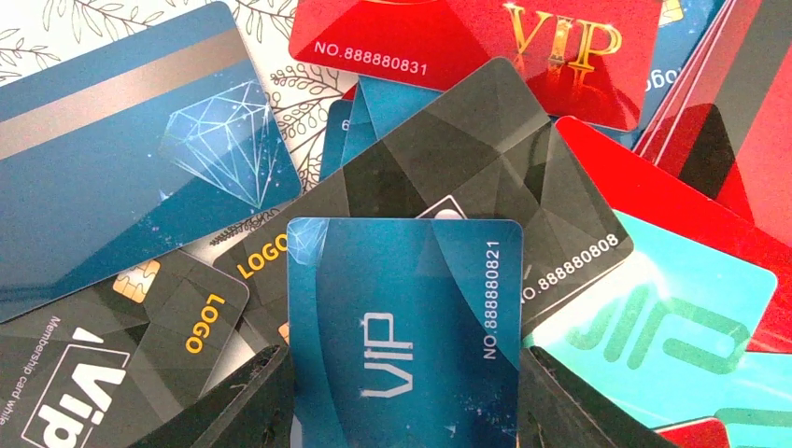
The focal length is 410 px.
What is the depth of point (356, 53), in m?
0.10
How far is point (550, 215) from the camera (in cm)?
9.3
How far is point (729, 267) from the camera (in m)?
0.09
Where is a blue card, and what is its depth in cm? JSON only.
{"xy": [405, 285], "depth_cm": 9.0}
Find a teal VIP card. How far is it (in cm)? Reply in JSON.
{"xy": [650, 336], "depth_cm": 9.6}
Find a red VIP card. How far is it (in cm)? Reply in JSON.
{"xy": [575, 42], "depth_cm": 9.6}
